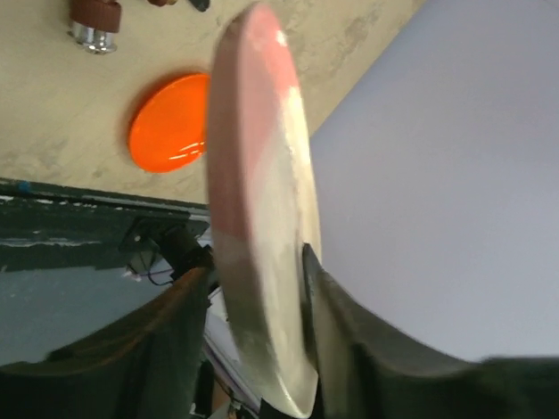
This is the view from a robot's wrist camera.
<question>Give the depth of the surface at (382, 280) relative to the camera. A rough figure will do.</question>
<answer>33 inches</answer>
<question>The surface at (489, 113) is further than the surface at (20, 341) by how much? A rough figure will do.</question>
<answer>7 inches</answer>
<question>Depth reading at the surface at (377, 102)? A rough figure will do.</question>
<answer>34 inches</answer>
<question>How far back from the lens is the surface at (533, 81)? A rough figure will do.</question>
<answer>29 inches</answer>
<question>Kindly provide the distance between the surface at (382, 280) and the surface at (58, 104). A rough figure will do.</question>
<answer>27 inches</answer>
